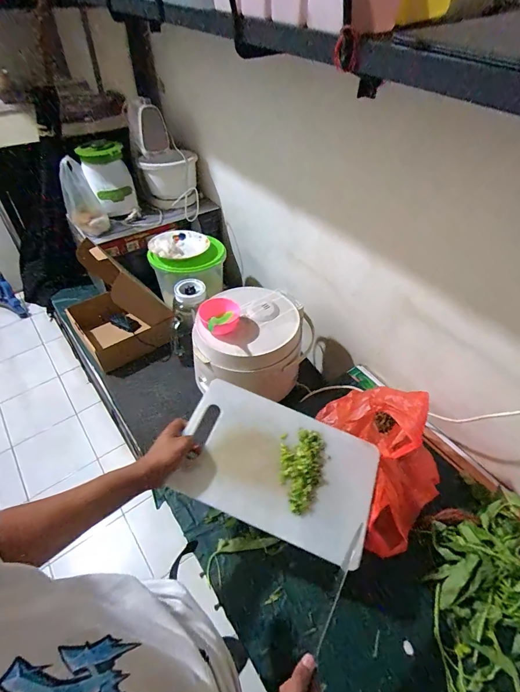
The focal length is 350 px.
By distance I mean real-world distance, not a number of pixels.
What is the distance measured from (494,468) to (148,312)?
1097mm

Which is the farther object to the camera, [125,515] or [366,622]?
[125,515]

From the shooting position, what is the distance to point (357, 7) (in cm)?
38.1

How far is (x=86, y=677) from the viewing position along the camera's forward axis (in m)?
0.24

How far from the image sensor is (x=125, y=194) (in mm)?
1200

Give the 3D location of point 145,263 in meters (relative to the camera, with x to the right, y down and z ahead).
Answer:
(-0.424, -0.304, 1.306)

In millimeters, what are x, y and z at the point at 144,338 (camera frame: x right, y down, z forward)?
(-364, -23, 1110)

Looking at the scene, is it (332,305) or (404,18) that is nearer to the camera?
(404,18)

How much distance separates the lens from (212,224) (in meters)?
1.37

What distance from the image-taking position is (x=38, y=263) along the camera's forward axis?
4.612 ft

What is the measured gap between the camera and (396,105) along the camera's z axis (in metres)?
0.72

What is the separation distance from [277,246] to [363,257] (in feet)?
1.04

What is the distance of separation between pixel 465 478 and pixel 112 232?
1235 mm

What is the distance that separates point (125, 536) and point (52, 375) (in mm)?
1065

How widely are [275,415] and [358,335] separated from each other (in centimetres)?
47.9

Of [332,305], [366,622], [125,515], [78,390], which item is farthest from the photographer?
[78,390]

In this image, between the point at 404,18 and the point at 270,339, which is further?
the point at 270,339

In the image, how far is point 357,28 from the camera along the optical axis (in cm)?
40.2

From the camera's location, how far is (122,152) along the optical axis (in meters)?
1.25

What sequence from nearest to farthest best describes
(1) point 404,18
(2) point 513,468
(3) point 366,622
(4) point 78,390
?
(1) point 404,18 < (3) point 366,622 < (2) point 513,468 < (4) point 78,390

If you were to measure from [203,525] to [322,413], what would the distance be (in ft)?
1.21

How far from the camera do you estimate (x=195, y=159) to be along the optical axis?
1269mm

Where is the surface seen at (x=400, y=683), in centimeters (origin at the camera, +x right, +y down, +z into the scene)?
(24.0, 58.0, 60.5)
